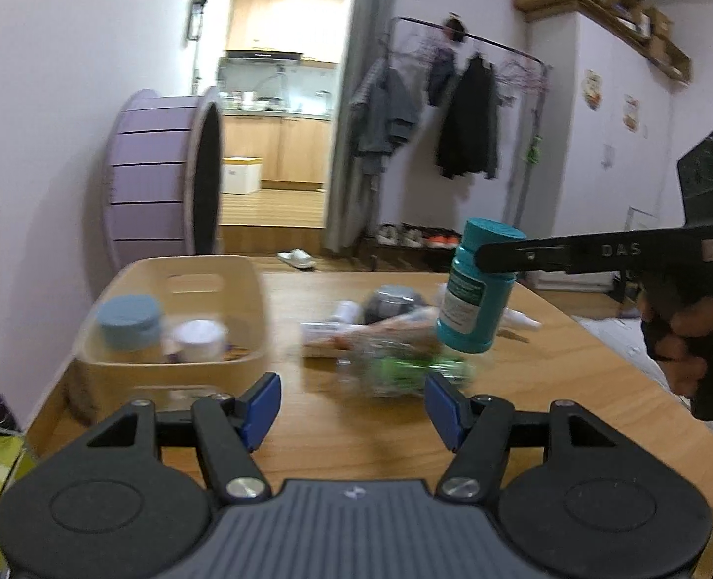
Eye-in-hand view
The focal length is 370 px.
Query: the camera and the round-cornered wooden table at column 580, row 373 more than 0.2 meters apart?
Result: Yep.
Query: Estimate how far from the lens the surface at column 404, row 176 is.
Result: 2.14 meters.
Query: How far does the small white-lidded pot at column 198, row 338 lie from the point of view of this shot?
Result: 0.21 meters.
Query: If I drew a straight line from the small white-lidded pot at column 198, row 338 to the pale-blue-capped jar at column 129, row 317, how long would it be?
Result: 0.05 meters.
